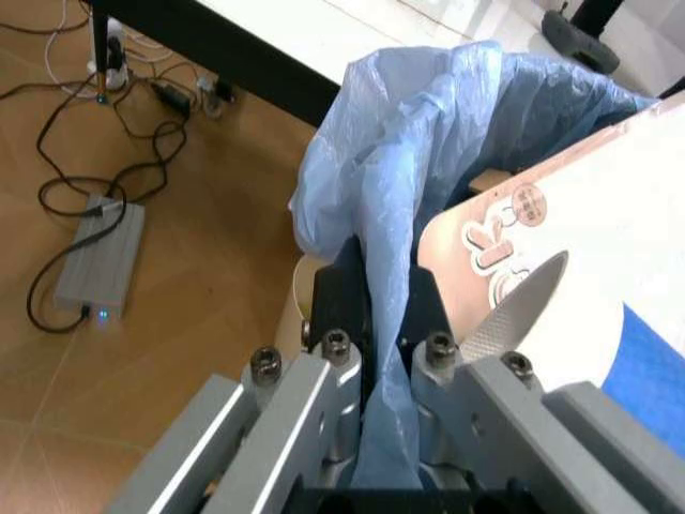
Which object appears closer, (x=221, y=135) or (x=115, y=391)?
(x=115, y=391)

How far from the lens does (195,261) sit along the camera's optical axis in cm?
100.0

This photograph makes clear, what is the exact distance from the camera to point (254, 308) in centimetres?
101.4

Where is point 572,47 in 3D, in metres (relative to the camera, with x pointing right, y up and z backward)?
(0.455, 0.310, -0.674)

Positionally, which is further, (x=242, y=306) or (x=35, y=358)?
(x=242, y=306)

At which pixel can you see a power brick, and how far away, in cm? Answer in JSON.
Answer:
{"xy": [102, 258], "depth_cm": 84.3}

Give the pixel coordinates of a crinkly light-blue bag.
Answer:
(428, 140)

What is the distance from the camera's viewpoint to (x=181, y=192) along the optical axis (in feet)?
3.578

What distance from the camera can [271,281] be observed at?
1.084 metres

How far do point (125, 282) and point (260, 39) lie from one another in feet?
2.562

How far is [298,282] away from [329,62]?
639 millimetres

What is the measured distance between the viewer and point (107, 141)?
1054mm

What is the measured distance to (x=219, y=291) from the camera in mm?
991

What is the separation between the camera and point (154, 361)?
32.73 inches

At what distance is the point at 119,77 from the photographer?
112.7 centimetres

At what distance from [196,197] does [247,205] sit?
166 mm

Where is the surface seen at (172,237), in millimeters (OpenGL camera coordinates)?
(-490, 46, -1004)

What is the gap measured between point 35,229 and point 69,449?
43.1cm

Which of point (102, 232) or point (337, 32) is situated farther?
point (102, 232)
